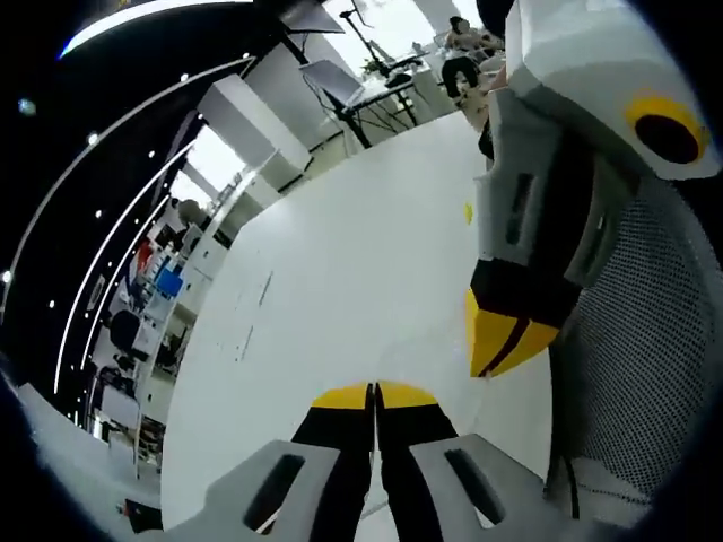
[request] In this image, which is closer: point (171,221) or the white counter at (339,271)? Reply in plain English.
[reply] The white counter at (339,271) is nearer.
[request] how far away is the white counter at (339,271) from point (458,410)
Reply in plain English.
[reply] I get 12.5 inches.
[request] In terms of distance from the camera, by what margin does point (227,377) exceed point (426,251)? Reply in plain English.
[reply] It's 4.9 inches farther away.
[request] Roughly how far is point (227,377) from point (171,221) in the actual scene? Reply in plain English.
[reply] roughly 252.8 inches
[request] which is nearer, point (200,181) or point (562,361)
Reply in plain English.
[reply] Point (562,361) is closer to the camera.
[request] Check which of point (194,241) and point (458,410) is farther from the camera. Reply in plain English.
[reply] It would be point (194,241).
